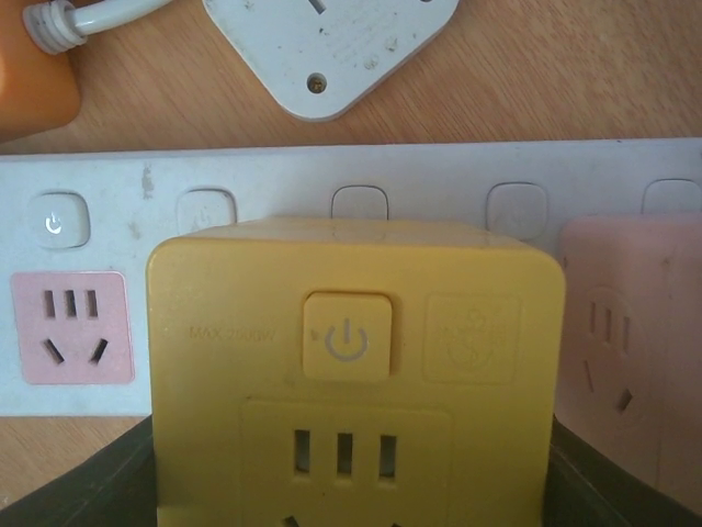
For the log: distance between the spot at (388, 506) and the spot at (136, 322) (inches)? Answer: 3.6 in
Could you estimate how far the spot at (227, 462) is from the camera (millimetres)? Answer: 65 mm
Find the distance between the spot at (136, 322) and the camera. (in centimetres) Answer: 12.3 cm
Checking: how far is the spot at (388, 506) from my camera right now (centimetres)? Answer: 6.4 cm
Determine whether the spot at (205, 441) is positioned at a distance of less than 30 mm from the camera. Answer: no
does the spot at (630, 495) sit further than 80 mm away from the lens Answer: no
